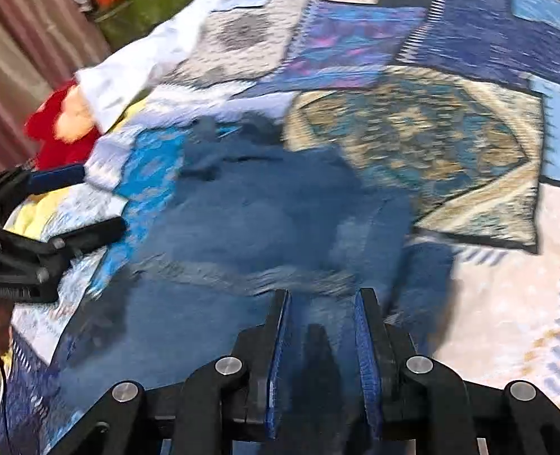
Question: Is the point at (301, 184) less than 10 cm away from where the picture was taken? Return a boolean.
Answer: false

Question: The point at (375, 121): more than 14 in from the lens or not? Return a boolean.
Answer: false

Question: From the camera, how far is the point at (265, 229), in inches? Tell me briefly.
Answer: From the viewpoint of this photo, the point at (265, 229) is 8.4 in away.

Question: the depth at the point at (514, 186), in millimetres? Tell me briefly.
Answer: The point at (514, 186) sits 225 mm from the camera.

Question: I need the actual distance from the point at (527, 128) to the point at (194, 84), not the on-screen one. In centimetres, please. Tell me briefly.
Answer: distance from the point at (527, 128) to the point at (194, 84) is roughly 48.6 cm

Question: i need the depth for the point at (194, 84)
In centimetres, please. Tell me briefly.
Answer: Relative to the camera, the point at (194, 84) sits at a depth of 52.6 cm.

